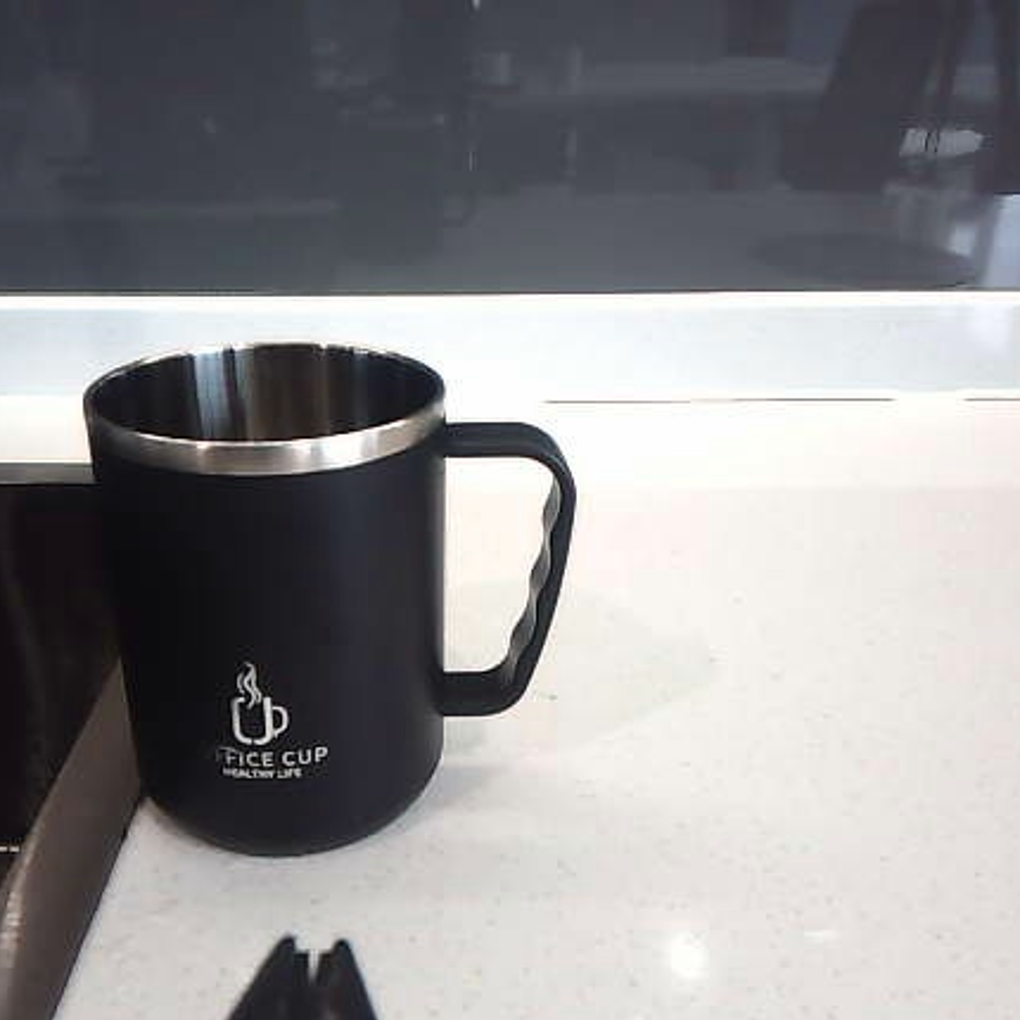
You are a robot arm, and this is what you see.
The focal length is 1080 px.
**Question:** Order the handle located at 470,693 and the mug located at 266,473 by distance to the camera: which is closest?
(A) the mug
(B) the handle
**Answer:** A

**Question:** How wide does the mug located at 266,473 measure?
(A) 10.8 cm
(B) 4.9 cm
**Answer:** A

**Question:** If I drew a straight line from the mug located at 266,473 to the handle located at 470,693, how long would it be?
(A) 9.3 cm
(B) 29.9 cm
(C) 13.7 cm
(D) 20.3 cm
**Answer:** A

